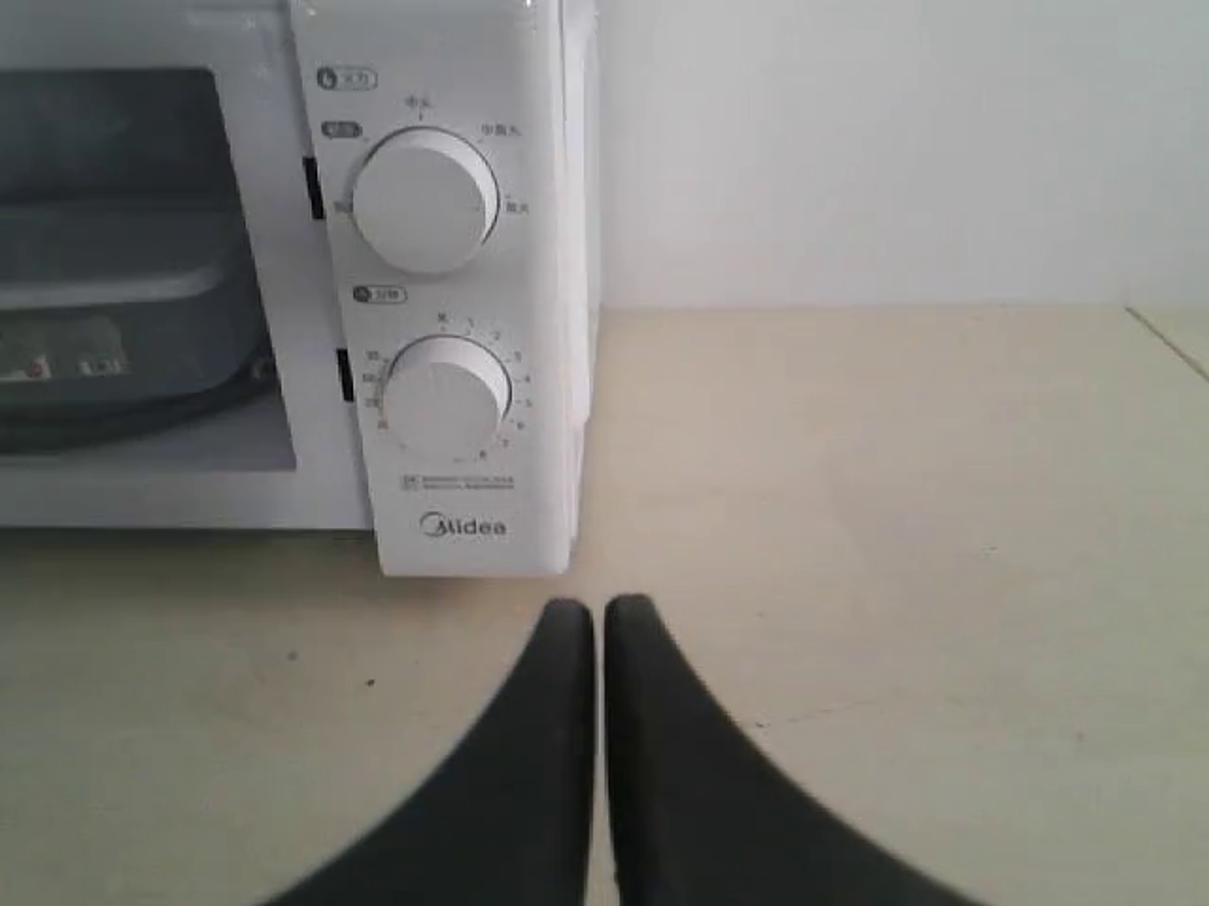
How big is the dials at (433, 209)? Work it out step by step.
Actual size ≈ 4.6 cm
Endpoints: (373, 149), (477, 253)
Size in the image = √((477 − 373)² + (253 − 149)²) = 147 px
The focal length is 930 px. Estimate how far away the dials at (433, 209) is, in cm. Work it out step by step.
Depth = focal length × actual size / size in the image = 930 × 4.6 / 147 = 29.1 cm
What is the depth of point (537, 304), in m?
0.337
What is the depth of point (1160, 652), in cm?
39.3
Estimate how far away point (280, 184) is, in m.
0.318
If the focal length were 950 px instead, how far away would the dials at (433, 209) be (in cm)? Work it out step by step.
Depth = focal length × actual size / size in the image = 950 × 4.6 / 147 = 29.7 cm
